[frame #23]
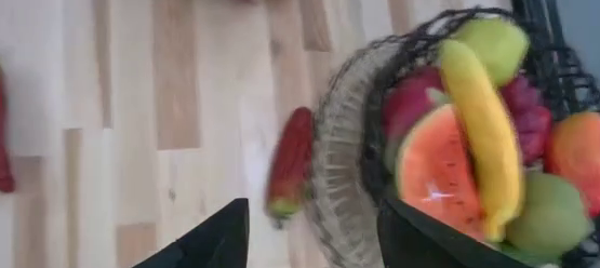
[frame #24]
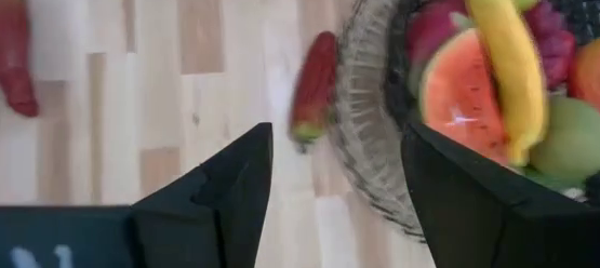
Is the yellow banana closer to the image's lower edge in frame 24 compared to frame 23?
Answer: No
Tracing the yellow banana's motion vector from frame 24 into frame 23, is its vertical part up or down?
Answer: Down
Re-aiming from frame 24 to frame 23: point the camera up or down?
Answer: Up
